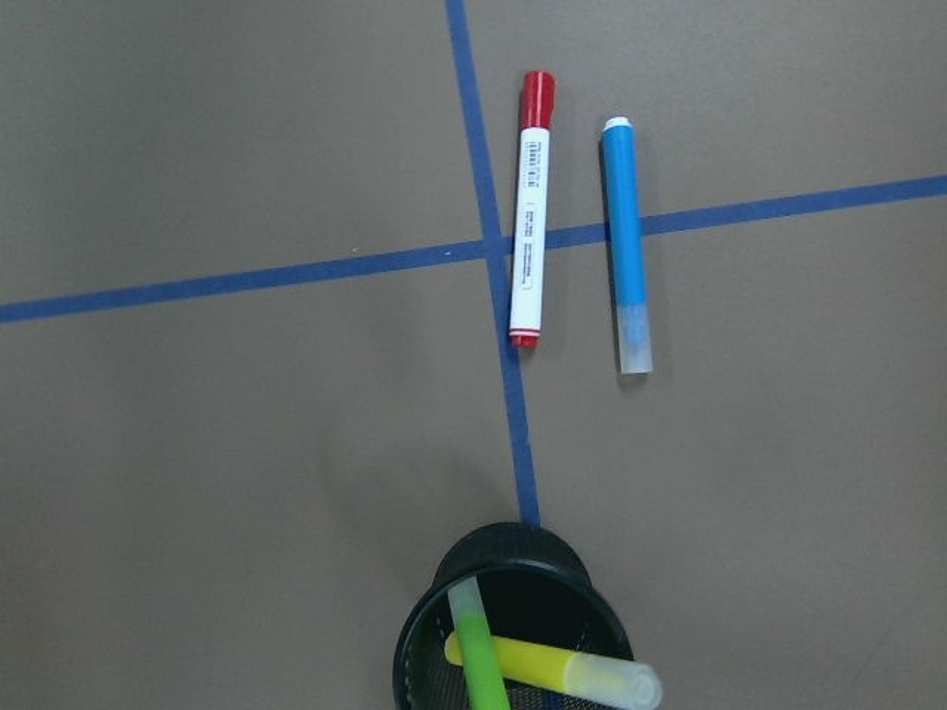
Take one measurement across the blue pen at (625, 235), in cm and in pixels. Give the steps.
True size ≈ 13.2 cm
Edges: (616, 117), (636, 372)
Size in pixels = √((636 - 616)² + (372 - 117)²) = 256 px
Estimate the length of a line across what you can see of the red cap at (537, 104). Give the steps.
True size ≈ 2.9 cm
Edges: (536, 125), (539, 71)
Size in pixels = √((539 - 536)² + (125 - 71)²) = 54 px
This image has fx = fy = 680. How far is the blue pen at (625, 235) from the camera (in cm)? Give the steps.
Depth = focal length · true size / size in pixels = 680 · 13.2 / 256 = 35.1 cm
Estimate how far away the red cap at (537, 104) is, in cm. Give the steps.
Depth = focal length · true size / size in pixels = 680 · 2.9 / 54 = 36.5 cm
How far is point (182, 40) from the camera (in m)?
0.377
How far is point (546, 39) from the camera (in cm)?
36.9
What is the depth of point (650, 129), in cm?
36.3
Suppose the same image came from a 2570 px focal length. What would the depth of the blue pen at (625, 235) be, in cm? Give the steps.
Depth = focal length · true size / size in pixels = 2570 · 13.2 / 256 = 132.5 cm
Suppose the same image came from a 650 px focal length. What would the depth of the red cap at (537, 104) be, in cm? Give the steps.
Depth = focal length · true size / size in pixels = 650 · 2.9 / 54 = 34.9 cm
